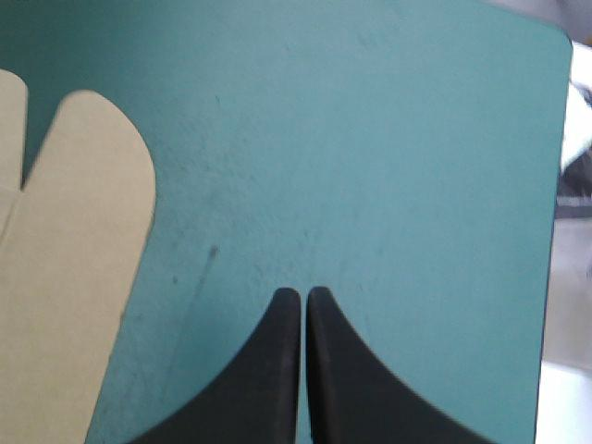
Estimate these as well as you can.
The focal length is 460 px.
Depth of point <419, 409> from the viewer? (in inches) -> 2.7 inches.
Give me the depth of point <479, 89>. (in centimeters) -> 48.0 centimeters.
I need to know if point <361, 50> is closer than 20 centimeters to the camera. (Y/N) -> N.
